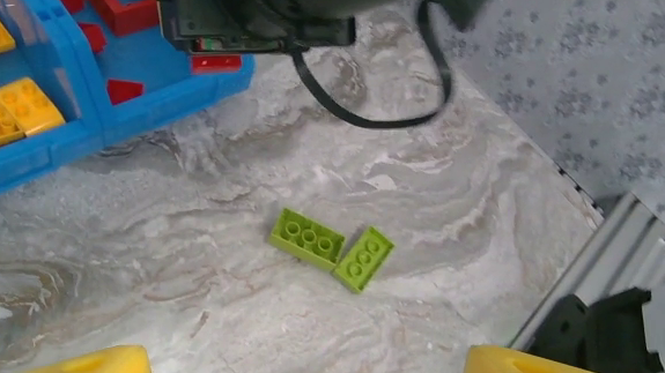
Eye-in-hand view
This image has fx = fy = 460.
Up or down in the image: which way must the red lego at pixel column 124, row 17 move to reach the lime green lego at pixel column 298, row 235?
down
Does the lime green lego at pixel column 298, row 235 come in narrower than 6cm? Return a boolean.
true
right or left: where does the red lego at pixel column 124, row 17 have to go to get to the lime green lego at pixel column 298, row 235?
right
